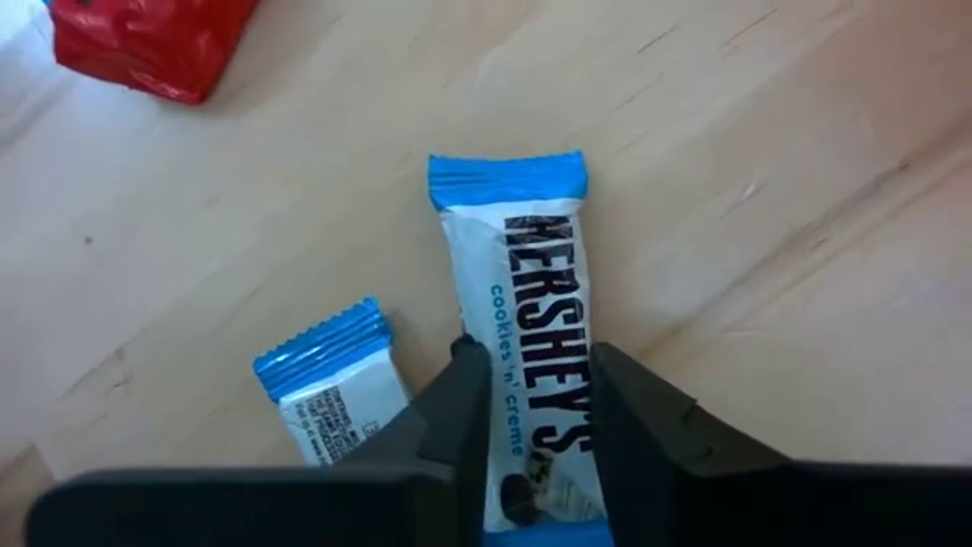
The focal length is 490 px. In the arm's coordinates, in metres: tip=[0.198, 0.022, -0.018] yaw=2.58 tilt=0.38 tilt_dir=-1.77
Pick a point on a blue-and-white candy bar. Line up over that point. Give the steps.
Blue-and-white candy bar: pixel (515, 242)
Going straight down, the gripper lands at: (535, 363)
Gap right in the image ≈ -0.003 m
Gap up in the image ≈ 0.026 m
Image right, in the arm's axes = (cos(yaw), sin(yaw)) = (cos(2.58), sin(2.58)) = (-0.846, 0.533)
Image up, in the arm's axes = (-sin(yaw), cos(yaw)) = (-0.533, -0.846)
Move = gap right · image right + gap up · image up = -0.003 · (-0.846, 0.533) + 0.026 · (-0.533, -0.846) = (-0.011, -0.024) m
Target = tip + move = (0.198, 0.022) + (-0.011, -0.024) = (0.187, -0.002) m
Distance to move = √((-0.011)² + (-0.024)²) = 0.026 m
Already lined up (within 0.02 m)? 0.026 ≥ 0.02, so no
